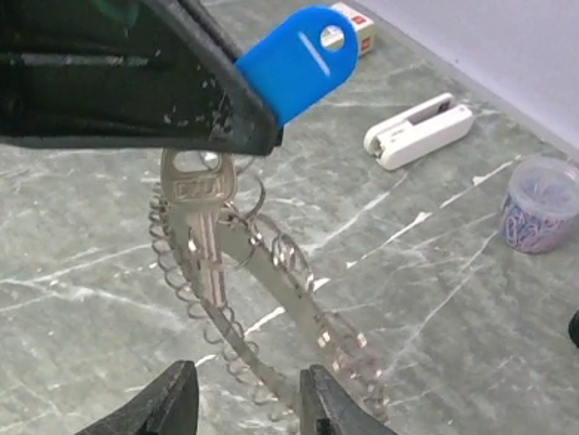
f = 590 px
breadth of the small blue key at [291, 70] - 3.0 centimeters.
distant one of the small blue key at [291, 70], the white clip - The white clip.
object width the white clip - 4.3 centimeters.
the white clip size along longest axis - 10.2 centimeters.
